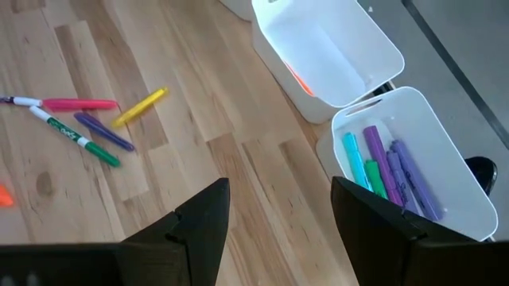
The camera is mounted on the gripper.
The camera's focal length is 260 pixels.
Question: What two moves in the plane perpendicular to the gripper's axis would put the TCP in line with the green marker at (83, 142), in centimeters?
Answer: 23.1 cm to the left; 5.6 cm down

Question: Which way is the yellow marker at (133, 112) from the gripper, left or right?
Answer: left

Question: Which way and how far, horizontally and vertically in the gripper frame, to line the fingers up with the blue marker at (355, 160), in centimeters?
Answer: 12.2 cm to the right; 9.0 cm down

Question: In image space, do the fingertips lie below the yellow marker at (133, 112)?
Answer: yes

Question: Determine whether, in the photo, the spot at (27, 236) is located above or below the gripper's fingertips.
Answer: below

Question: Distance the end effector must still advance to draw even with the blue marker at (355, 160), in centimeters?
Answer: 22.7 cm

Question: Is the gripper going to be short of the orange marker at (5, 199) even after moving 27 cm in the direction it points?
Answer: no

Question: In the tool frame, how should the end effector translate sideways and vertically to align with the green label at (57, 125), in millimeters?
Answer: 268 mm to the left; 38 mm down

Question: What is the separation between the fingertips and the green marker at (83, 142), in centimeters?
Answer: 31.4 cm

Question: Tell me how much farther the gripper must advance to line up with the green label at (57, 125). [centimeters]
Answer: 21.7 cm

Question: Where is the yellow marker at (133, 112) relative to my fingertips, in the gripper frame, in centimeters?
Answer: 17.8 cm to the left; 2.6 cm down; 23.9 cm forward

